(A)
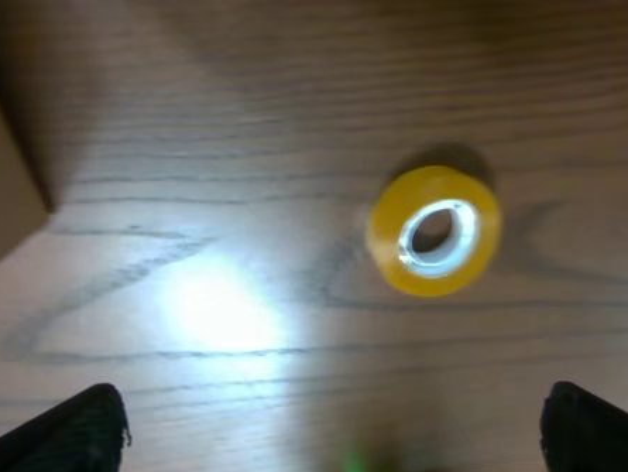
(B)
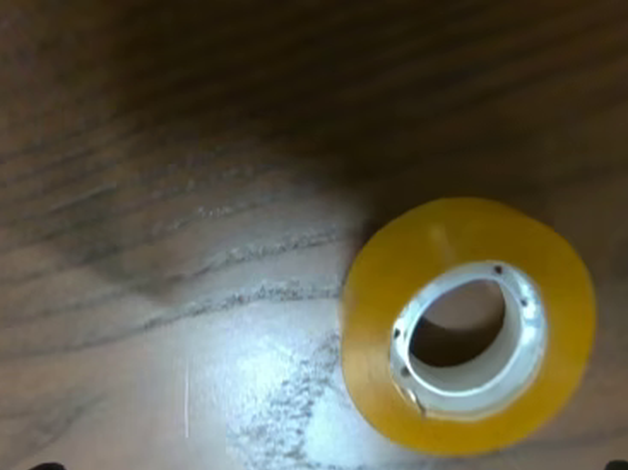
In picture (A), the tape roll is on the right.
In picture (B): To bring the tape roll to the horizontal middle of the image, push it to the left.
